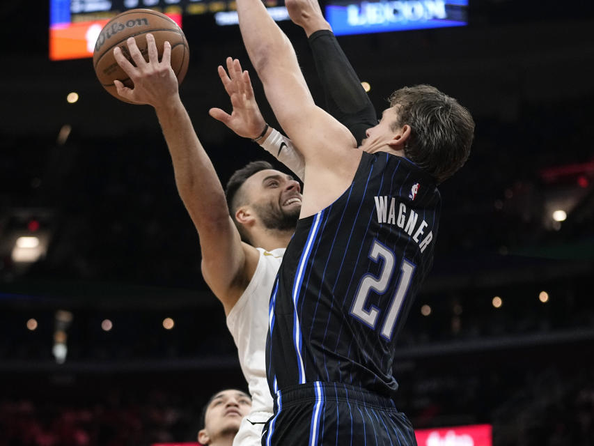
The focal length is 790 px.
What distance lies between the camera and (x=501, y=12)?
34.9 ft

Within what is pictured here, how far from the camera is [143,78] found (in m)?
2.58

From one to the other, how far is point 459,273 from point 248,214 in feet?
47.4

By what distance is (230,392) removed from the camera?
508 cm

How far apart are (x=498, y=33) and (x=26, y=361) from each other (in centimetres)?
1255

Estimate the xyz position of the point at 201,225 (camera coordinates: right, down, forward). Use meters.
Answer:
(-0.35, 0.01, 2.91)

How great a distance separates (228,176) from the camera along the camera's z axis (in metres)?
16.0

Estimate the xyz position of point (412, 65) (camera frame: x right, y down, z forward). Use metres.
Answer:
(2.41, -3.29, 16.53)

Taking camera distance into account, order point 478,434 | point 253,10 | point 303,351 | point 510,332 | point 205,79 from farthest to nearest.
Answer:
point 510,332
point 205,79
point 478,434
point 253,10
point 303,351

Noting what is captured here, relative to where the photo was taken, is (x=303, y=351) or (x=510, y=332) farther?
(x=510, y=332)

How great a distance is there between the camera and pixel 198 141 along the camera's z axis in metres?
2.92

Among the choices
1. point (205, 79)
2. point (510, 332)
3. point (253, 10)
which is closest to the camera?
point (253, 10)

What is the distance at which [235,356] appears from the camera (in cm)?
1776

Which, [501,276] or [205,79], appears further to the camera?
[501,276]

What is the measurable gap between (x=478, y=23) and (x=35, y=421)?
13.1 meters

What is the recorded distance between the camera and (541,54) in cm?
1696

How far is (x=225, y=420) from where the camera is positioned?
4.76 m

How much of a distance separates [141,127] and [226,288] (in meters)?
16.3

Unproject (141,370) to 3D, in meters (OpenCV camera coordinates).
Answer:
(-3.63, 3.43, 18.38)

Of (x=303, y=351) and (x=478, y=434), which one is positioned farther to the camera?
(x=478, y=434)

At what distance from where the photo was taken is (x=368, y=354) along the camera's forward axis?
2.36 m

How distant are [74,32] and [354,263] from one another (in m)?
8.73

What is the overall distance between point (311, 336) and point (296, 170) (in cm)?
98
